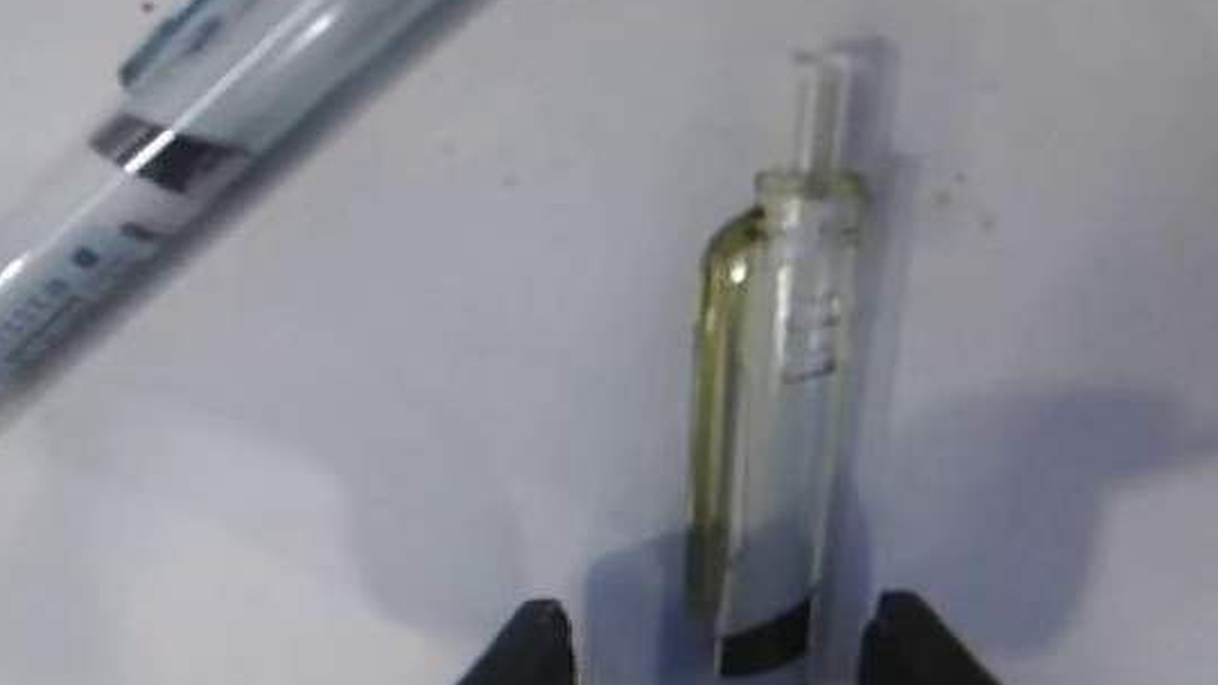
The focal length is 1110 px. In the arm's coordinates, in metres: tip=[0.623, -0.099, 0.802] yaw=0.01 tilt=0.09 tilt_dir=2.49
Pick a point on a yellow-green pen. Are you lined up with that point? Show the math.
Yellow-green pen: pixel (771, 575)
Spot straight below the gripper: (707, 628)
Gap right in the image ≈ 0.007 m
Gap up in the image ≈ 0.010 m
Image right, in the arm's axes = (cos(yaw), sin(yaw)) = (cos(0.01), sin(0.01)) = (1.000, 0.010)
Image up, in the arm's axes = (-sin(yaw), cos(yaw)) = (-0.010, 1.000)
Move = gap right × image right + gap up × image up = 0.007 × (1.000, 0.010) + 0.010 × (-0.010, 1.000) = (0.007, 0.010) m
Goal = tip + move = (0.623, -0.099) + (0.007, 0.010) = (0.630, -0.089) m
Length of the move = √(0.007² + 0.010²) = 0.012 m
Lined up (within 0.02 m)? 0.012 < 0.02, so yes
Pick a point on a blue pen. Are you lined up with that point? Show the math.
Blue pen: pixel (263, 21)
Spot straight below the gripper: (707, 628)
Gap right in the image ≈ -0.040 m
Gap up in the image ≈ 0.062 m
Image right, in the arm's axes = (cos(yaw), sin(yaw)) = (cos(0.01), sin(0.01)) = (1.000, 0.010)
Image up, in the arm's axes = (-sin(yaw), cos(yaw)) = (-0.010, 1.000)
Move = gap right × image right + gap up × image up = -0.040 × (1.000, 0.010) + 0.062 × (-0.010, 1.000) = (-0.041, 0.062) m
Goal = tip + move = (0.623, -0.099) + (-0.041, 0.062) = (0.582, -0.037) m
Length of the move = √((-0.041)² + 0.062²) = 0.074 m
Lined up (within 0.02 m)? 0.074 ≥ 0.02, so no
